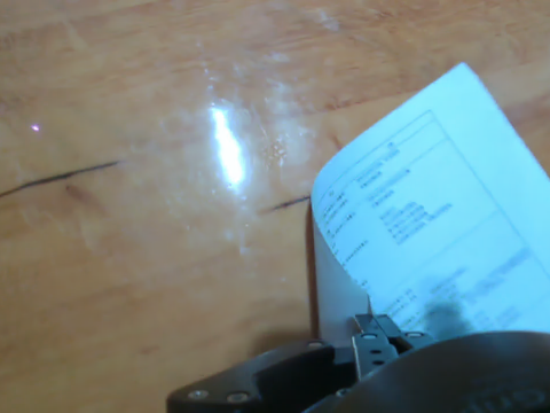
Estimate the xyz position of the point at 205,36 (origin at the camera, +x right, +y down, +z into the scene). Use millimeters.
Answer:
(-49, -119, 365)

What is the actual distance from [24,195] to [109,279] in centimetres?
8.0

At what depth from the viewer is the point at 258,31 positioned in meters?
0.37

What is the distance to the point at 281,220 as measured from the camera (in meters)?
0.36

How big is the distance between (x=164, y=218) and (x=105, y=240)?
0.04 m

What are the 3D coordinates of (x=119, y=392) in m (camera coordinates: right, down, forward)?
(-0.103, 0.124, 0.347)

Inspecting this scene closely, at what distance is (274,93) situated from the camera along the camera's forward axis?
0.36 meters

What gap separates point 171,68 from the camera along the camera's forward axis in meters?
0.36

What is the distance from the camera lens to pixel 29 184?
35.3 centimetres

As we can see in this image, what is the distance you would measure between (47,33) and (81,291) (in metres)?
0.18

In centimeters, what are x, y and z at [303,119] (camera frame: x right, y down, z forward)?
(2.0, -6.1, 36.5)

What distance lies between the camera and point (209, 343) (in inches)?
13.85

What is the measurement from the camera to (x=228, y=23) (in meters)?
0.37

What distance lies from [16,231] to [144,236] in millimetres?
84

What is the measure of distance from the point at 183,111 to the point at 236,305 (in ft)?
0.46

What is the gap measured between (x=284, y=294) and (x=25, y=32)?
25.2 centimetres

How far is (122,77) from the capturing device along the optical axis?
1.184 ft

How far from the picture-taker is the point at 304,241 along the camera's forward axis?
0.36m
